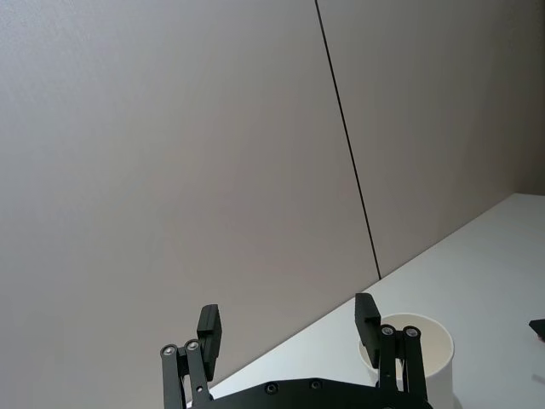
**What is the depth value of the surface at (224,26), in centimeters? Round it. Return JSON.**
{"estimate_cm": 46}

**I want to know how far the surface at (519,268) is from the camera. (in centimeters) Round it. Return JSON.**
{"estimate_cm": 57}

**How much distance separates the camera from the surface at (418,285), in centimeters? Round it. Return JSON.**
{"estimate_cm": 61}

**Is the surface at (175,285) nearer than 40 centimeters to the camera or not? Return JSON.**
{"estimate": false}

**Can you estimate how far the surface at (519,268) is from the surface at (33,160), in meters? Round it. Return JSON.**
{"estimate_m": 0.75}

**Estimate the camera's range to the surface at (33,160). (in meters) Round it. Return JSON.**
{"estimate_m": 0.38}

